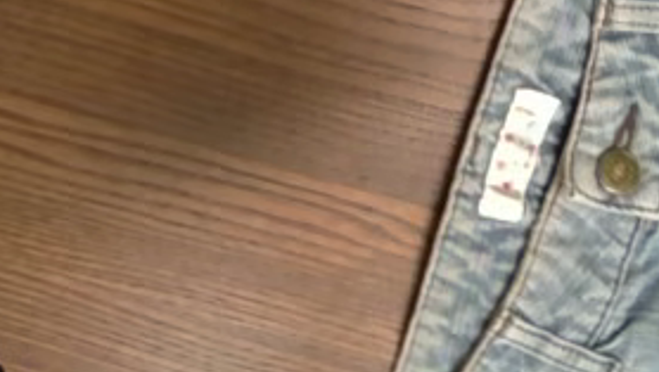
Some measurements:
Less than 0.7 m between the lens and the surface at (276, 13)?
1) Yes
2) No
1
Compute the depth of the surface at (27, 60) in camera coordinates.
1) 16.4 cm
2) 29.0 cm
2
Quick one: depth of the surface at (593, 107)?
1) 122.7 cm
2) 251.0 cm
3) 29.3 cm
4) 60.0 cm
3
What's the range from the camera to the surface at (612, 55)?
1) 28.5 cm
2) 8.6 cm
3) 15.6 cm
1
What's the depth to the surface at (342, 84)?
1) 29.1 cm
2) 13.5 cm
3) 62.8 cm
1
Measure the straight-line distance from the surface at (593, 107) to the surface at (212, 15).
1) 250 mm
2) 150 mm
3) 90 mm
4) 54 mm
2
